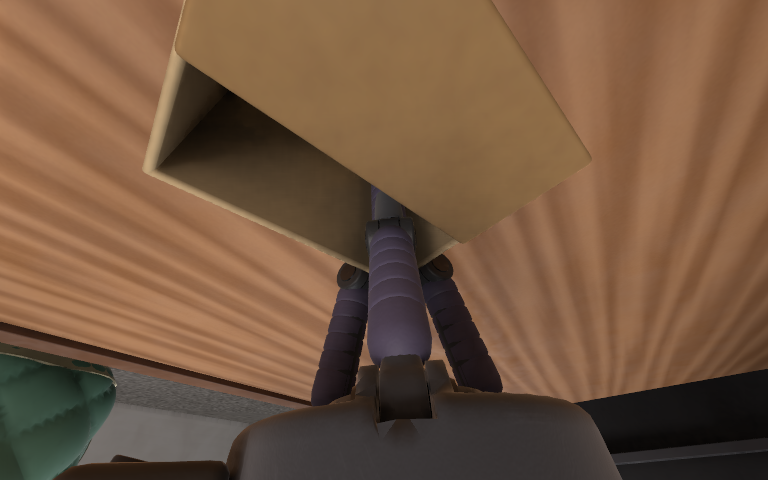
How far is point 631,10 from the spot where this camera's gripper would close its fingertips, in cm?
16.1

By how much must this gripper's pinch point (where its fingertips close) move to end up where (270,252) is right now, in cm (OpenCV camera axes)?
(-11.1, 3.1, 12.7)

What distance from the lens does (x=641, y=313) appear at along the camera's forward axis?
38.8 cm

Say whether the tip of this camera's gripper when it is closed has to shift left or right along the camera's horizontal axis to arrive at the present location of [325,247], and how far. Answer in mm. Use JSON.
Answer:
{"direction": "left", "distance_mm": 20}

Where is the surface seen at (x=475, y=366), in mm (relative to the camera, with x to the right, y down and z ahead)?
(29, 40, 85)

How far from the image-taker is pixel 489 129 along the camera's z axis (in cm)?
5.5

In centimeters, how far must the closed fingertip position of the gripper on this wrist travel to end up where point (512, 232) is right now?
17.2

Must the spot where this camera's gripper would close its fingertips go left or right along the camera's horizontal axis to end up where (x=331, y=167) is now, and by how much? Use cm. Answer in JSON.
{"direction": "left", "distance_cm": 2.4}

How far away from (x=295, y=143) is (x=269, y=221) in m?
0.04

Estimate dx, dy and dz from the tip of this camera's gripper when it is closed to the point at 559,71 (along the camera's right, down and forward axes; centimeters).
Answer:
(10.2, -8.0, 2.7)

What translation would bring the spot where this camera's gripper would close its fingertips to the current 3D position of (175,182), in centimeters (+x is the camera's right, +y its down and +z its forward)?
(-5.2, 0.5, -6.7)

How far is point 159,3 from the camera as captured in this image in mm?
129

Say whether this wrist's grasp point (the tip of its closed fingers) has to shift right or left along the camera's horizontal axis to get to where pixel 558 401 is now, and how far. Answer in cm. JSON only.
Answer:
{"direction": "right", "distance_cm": 2.8}

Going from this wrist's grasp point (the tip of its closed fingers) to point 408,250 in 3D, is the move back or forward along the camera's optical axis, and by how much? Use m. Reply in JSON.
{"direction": "back", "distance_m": 0.055}

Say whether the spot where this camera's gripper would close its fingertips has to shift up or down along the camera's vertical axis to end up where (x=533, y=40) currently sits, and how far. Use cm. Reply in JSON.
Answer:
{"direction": "up", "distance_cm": 9.0}

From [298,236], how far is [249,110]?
54 millimetres

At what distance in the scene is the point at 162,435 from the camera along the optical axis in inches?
138.06

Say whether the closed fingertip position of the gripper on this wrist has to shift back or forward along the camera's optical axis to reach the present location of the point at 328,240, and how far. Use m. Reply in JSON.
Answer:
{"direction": "back", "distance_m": 0.043}

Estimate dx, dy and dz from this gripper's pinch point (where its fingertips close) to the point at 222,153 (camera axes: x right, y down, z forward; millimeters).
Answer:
(-49, -6, -53)

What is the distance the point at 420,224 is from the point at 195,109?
0.08 meters
